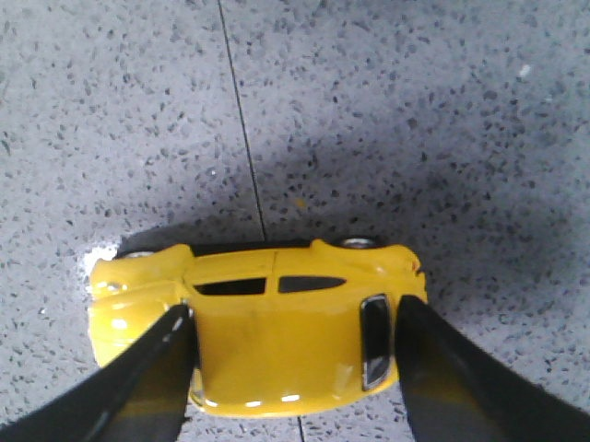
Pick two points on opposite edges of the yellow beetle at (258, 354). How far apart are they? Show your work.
True span: about 4.4 cm
Edges: (255, 249), (261, 416)
Apparent span = sqrt((261 - 255)^2 + (416 - 249)^2) = 167 px
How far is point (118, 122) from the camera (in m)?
0.144
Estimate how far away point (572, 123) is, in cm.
14.3
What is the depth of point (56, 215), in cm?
14.9
